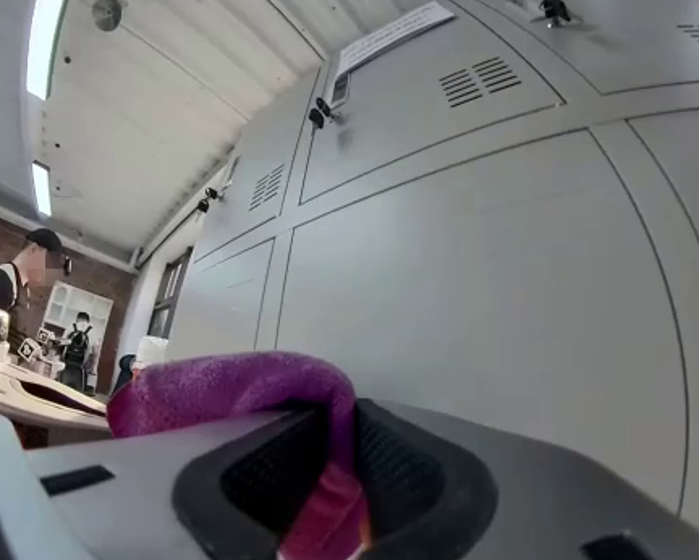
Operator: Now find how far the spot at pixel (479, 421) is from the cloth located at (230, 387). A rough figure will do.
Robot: 11 centimetres
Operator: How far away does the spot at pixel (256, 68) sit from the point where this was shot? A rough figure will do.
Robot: 118 centimetres
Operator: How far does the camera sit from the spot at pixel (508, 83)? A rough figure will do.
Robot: 15 centimetres
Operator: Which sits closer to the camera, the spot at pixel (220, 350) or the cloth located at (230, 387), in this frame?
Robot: The cloth located at (230, 387)
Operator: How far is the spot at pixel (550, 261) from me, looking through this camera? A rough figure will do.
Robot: 10 centimetres
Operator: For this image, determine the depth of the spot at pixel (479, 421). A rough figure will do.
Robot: 10 centimetres
